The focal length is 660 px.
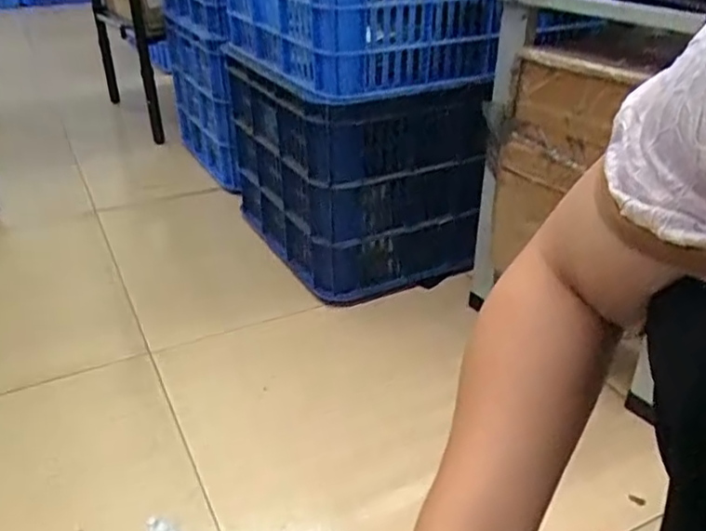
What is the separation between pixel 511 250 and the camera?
32.48 inches

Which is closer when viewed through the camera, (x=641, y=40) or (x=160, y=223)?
(x=641, y=40)

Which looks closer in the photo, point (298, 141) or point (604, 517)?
point (604, 517)

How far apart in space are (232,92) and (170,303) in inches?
17.20

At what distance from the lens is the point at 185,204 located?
4.329ft

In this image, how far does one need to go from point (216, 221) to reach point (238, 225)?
0.147ft

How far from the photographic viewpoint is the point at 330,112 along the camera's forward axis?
82.1 centimetres

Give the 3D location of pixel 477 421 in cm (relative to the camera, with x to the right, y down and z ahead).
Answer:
(7.3, 9.2, 38.6)

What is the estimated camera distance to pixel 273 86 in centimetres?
95.5

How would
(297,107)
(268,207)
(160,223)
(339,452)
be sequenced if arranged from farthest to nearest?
(160,223) → (268,207) → (297,107) → (339,452)

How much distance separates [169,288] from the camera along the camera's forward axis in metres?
1.320

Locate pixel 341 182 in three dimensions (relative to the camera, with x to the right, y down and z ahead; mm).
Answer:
(-15, -111, 883)

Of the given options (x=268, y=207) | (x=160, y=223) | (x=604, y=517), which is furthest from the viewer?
(x=160, y=223)

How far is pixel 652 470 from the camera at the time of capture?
26.33 inches

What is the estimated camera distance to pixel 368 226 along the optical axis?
0.944 metres

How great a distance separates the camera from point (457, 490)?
0.370m

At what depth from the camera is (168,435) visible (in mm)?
747

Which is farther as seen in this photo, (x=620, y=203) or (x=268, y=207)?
(x=268, y=207)

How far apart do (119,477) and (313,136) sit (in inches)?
18.88

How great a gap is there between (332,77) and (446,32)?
172 millimetres

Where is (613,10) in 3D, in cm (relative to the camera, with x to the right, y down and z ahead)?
(29.9, -29.2, 75.8)

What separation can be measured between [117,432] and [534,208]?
0.543 m

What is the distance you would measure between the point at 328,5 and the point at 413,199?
292 mm
